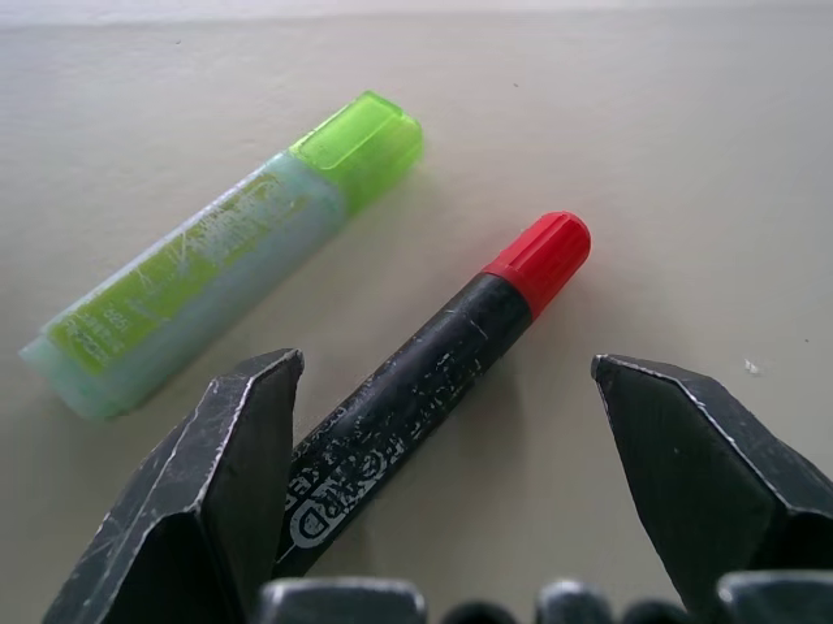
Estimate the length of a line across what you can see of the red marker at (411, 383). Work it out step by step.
True size ≈ 1.7 cm
Endpoints: (387, 361), (446, 415)
Apparent size = √((446 − 387)² + (415 − 361)²) = 80 px
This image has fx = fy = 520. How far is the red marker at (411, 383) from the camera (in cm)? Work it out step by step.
Depth = focal length × true size / apparent size = 520 × 1.7 / 80 = 11.1 cm
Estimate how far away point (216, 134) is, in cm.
14.7
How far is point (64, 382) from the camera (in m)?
0.103
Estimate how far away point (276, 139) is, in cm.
14.8
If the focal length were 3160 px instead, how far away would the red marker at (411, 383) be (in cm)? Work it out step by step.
Depth = focal length × true size / apparent size = 3160 × 1.7 / 80 = 67.2 cm
